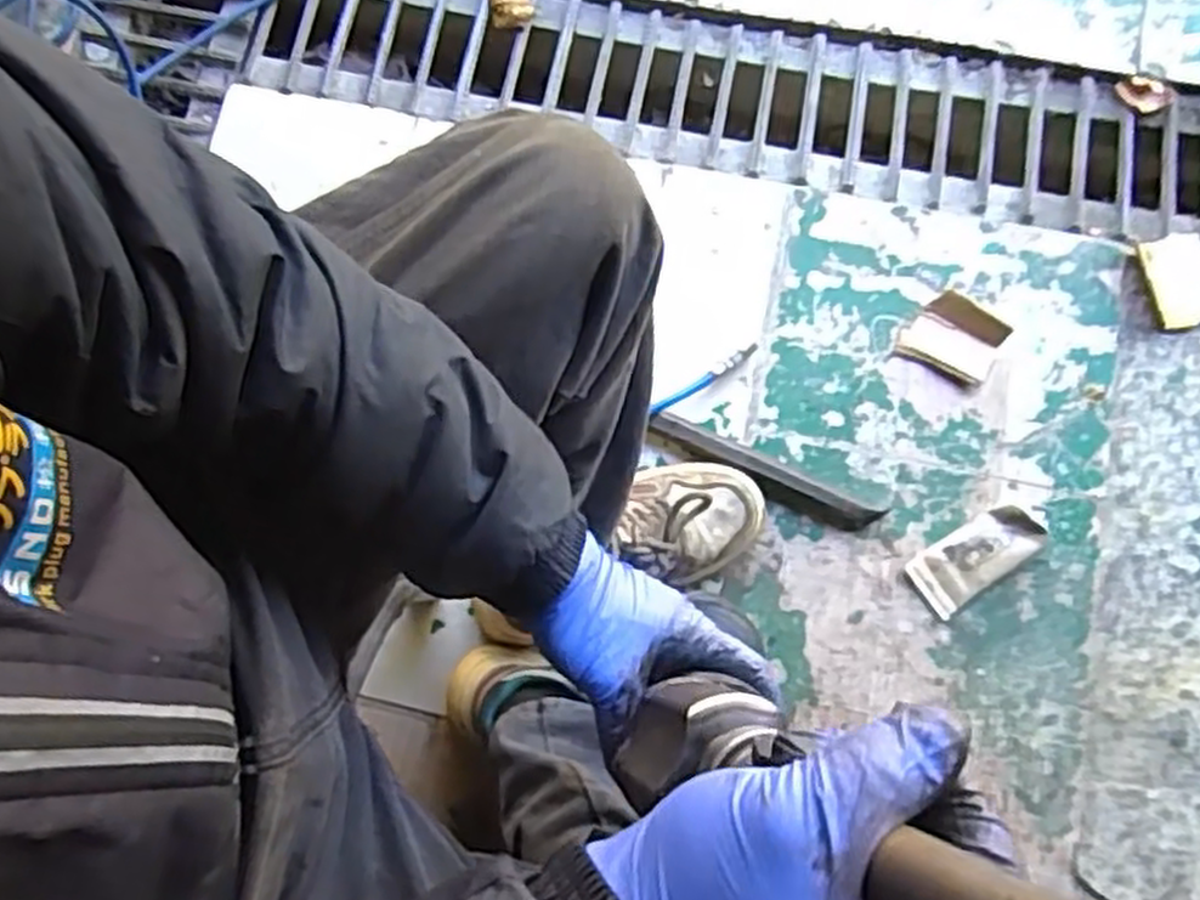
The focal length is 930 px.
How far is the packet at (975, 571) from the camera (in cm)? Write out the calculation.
Opposite edges: (920, 598), (1035, 514)
Physical size ≈ 13.7 cm
Apparent size = √((1035 - 920)² + (598 - 514)²) = 142 px
Depth = focal length · physical size / apparent size = 930 · 13.7 / 142 = 89.7 cm
